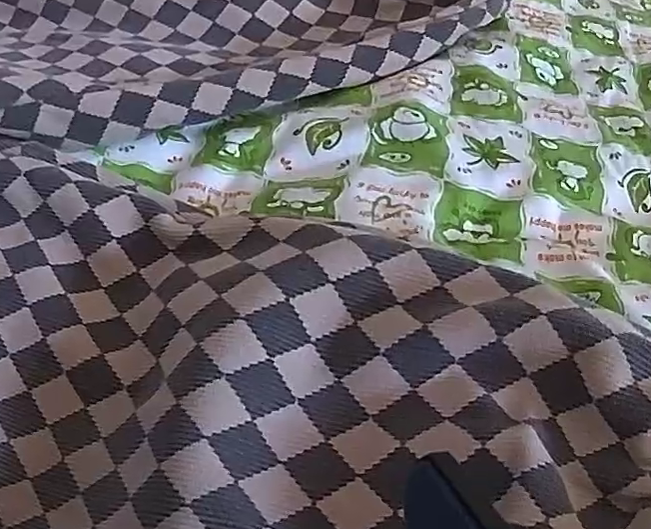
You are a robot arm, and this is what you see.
Distance from the spot at pixel (3, 103) to the green-and-white frog-print sheet at pixel (601, 180)? Roughly is fine.
28cm.
Could you check if the spot at pixel (23, 114) is closer to the camera than 10cm? True or false?
False.
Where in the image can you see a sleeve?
Not in frame.
